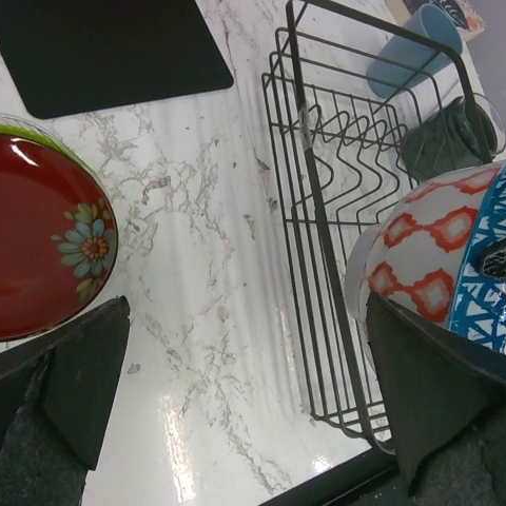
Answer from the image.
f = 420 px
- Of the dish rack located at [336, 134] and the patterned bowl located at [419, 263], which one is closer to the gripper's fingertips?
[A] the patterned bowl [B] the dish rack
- A
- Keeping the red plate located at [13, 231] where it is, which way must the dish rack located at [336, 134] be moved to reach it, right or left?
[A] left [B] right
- A
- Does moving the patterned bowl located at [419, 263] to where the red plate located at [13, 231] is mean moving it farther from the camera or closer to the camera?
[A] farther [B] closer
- A
